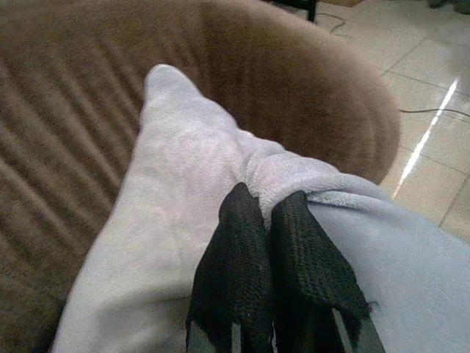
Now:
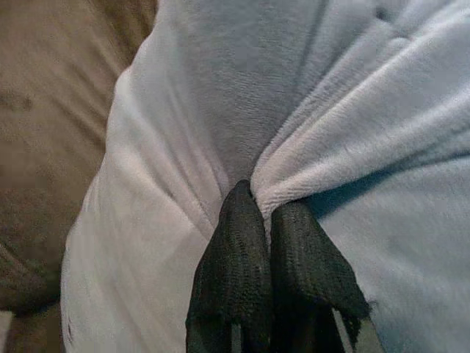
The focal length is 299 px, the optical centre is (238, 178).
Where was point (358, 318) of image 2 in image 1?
on the gripper
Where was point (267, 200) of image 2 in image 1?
moved
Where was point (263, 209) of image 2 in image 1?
moved
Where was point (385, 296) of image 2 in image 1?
moved
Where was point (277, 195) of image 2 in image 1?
moved
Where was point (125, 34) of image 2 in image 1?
out of view
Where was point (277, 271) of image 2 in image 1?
on the gripper
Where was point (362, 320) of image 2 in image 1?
on the gripper
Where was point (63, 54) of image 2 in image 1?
out of view
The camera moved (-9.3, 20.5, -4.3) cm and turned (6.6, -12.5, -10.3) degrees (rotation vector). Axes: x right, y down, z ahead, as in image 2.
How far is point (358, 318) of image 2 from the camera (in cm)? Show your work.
In image 1: it moves with the camera, so can't triangulate
Estimated depth ~ 5.8 cm
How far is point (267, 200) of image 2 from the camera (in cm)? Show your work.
In image 1: it moved, so can't triangulate
Estimated depth ~ 8.4 cm
